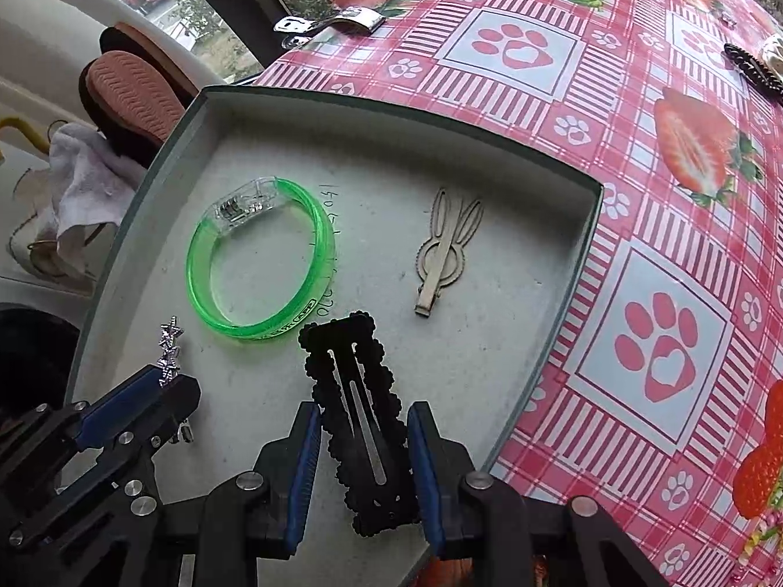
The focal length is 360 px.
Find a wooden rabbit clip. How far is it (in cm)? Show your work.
Position in the image: (440, 259)
Endpoints: (420, 248), (464, 262)
Apparent span = √((464 − 420)² + (262 − 248)²) = 46 px
Physical span ≈ 1.9 cm
Distance from the camera = focal length × physical span / apparent span = 360 × 1.9 / 46 = 14.9 cm
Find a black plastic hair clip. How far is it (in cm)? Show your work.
Position in the image: (357, 400)
Endpoints: (329, 432), (399, 412)
Apparent span = √((399 − 329)² + (432 − 412)²) = 73 px
Physical span ≈ 2.6 cm
Distance from the camera = focal length × physical span / apparent span = 360 × 2.6 / 73 = 12.8 cm
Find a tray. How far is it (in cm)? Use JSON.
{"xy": [382, 161], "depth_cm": 15.4}
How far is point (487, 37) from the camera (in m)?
0.152
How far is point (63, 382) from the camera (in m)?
0.497
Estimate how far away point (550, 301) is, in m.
0.129
